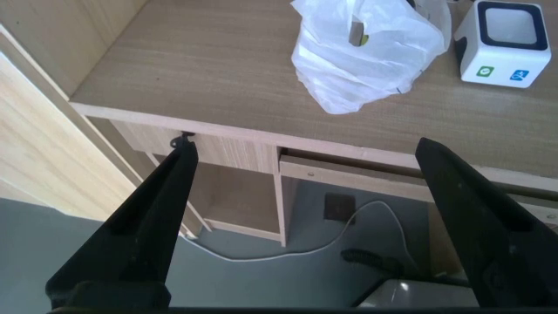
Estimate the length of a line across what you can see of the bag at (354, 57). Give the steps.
Real size ≈ 18.0 cm
Edge pixels: (292, 57), (435, 57)
Apparent size = 435 - 292 = 143 px
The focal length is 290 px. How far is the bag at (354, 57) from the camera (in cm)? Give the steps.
Distance = focal length · real size / apparent size = 290 · 18.0 / 143 = 36.5 cm
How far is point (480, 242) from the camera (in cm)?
8.7
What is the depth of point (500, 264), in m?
0.079
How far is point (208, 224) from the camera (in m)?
0.994
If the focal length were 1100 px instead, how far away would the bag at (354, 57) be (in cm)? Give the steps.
Distance = focal length · real size / apparent size = 1100 · 18.0 / 143 = 138.5 cm
